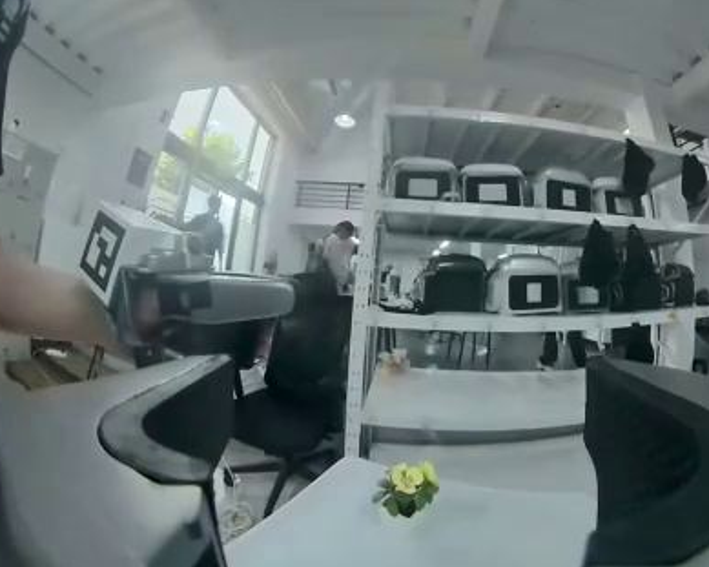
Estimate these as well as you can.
- What's the camera's distance to the spot at pixel (611, 221) (centimetres)?
- I'd estimate 80.2 cm.
- What is the depth value of the spot at pixel (644, 347) (centimetres)?
- 74.1 cm or so.
- Depth of the spot at pixel (270, 175) from the viewer (centimetres)?
- 604.1 cm from the camera.
- Give me the depth of the spot at pixel (323, 318). Report lengths in centimetres.
- Around 150.4 cm.
